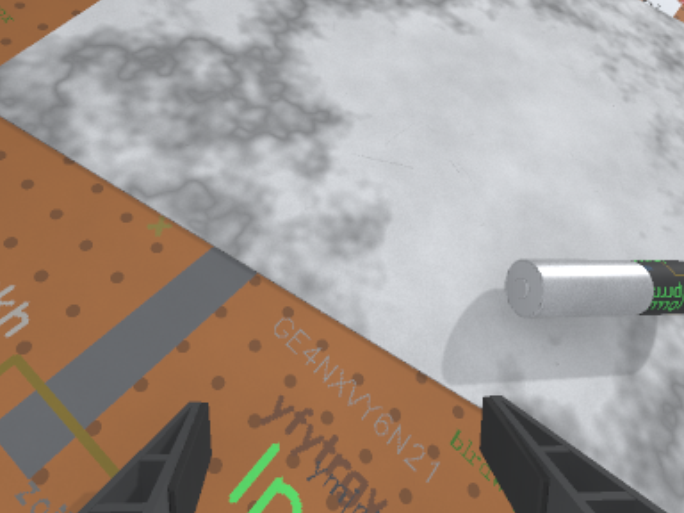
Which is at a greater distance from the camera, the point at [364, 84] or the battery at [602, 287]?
the point at [364, 84]

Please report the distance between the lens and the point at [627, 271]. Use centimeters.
approx. 16.8 cm

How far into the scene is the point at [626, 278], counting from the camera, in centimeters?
approx. 16.6 cm

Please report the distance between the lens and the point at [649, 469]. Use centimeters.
approx. 16.1 cm

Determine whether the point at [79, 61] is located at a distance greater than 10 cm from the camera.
yes

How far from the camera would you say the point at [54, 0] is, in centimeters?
approx. 17.8 cm

